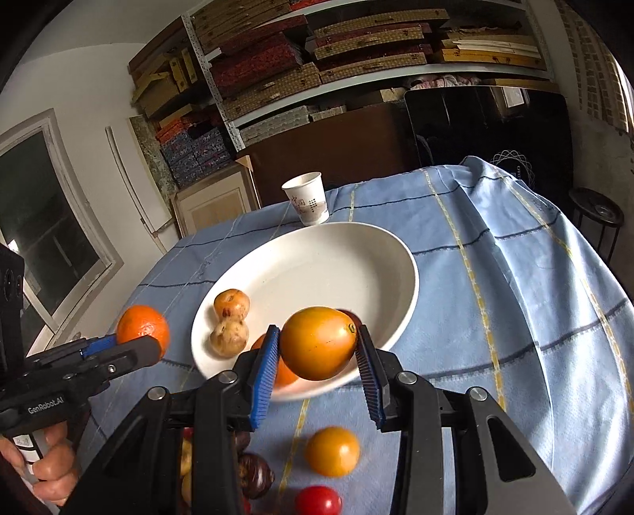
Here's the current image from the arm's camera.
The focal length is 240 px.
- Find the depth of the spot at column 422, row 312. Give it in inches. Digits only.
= 8.6
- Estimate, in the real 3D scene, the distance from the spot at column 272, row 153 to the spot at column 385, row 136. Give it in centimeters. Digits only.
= 58.8
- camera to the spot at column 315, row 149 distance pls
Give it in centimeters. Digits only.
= 113.0
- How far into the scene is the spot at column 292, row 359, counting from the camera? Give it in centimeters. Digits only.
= 10.9
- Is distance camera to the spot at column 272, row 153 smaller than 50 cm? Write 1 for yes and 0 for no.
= 0
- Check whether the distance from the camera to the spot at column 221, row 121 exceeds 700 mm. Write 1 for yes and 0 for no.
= 1
